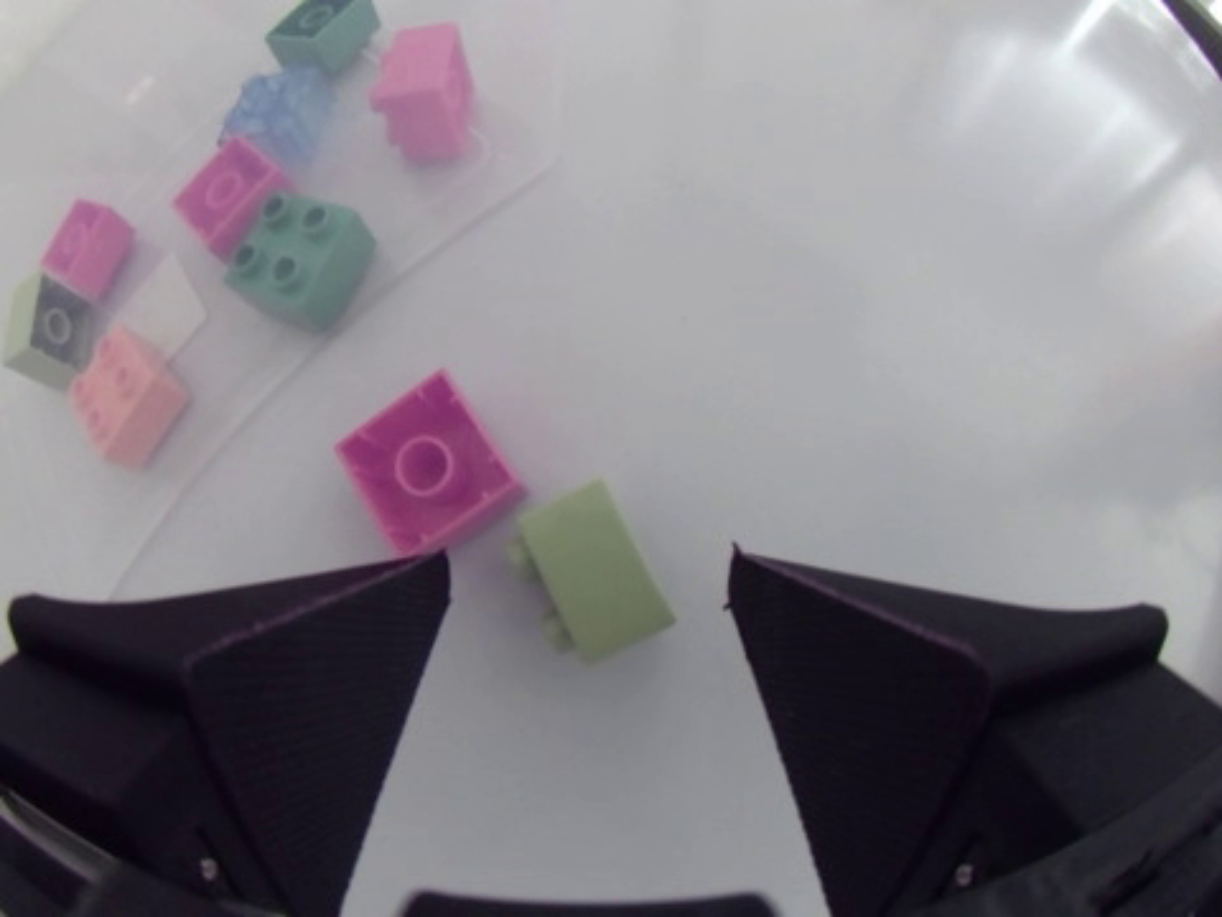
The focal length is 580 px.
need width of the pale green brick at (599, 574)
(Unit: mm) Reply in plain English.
The breadth of the pale green brick at (599, 574) is about 19 mm.
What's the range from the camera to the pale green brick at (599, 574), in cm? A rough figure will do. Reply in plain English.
The camera is separated from the pale green brick at (599, 574) by 10 cm.
